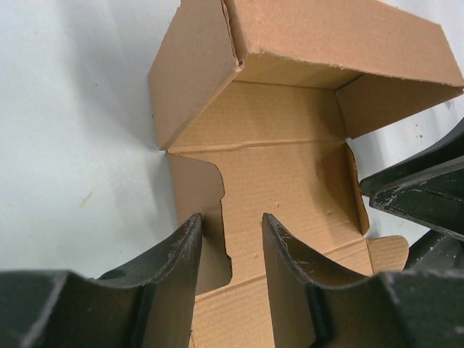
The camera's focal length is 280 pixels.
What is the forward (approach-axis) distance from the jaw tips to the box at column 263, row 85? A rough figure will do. 11 centimeters along the approach axis.
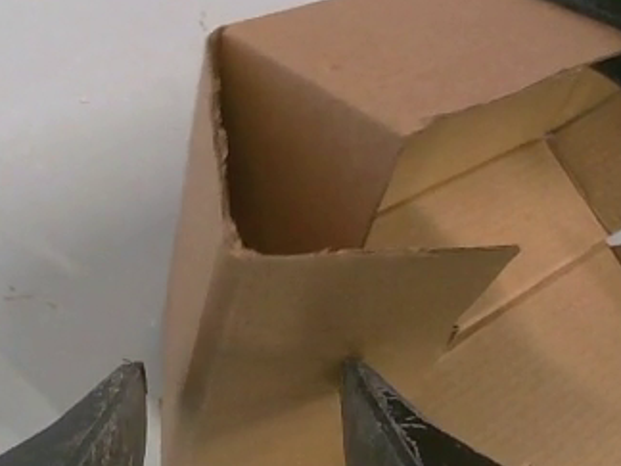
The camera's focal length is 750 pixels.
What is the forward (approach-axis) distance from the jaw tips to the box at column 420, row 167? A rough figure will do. 11 centimeters along the approach axis.
